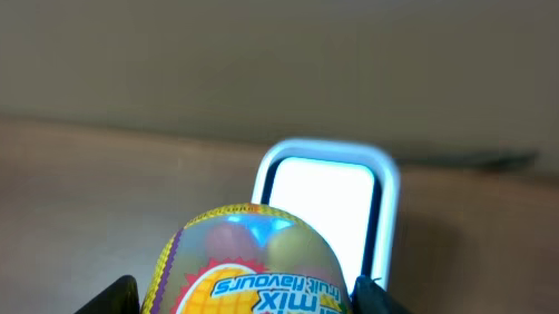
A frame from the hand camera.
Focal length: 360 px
the spot at <326, 127> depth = 347 mm
camera depth of the spot at <81, 81> = 402 mm
the spot at <470, 258> or the spot at <283, 214> farther away = the spot at <470, 258>
the spot at <130, 72> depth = 363 mm
camera depth of the spot at <421, 224> = 288 mm
camera-to-spot at <410, 66> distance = 266 mm
